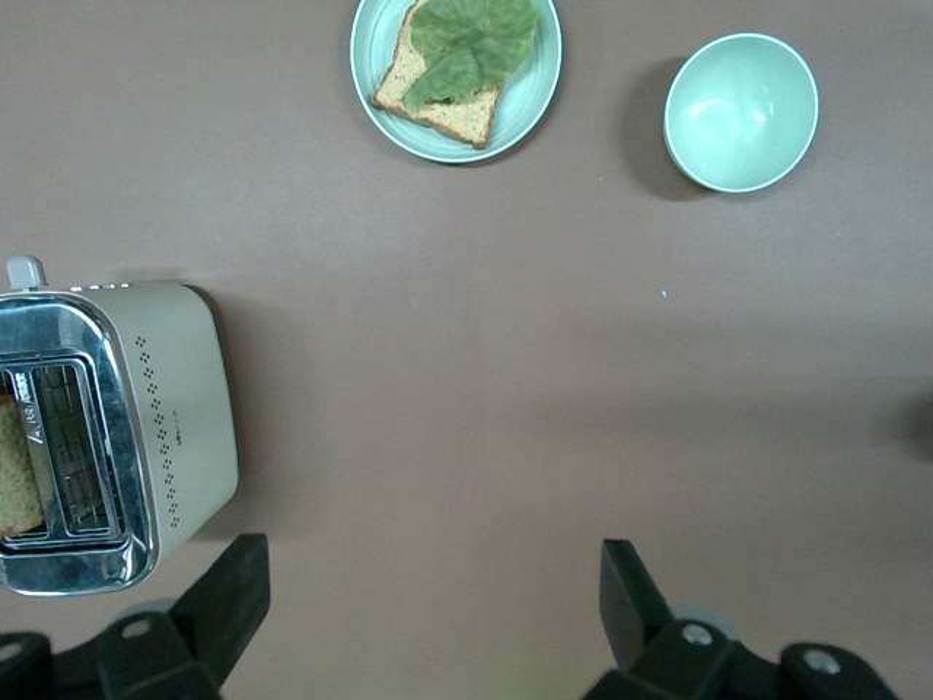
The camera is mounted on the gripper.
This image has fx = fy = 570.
| the toaster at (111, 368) horizontal side vs hand | Left. |
| TCP to the toaster along tool axis | 10.6 inches. |
| vertical aim offset for the toaster, gripper frame | 1.2 inches up. |
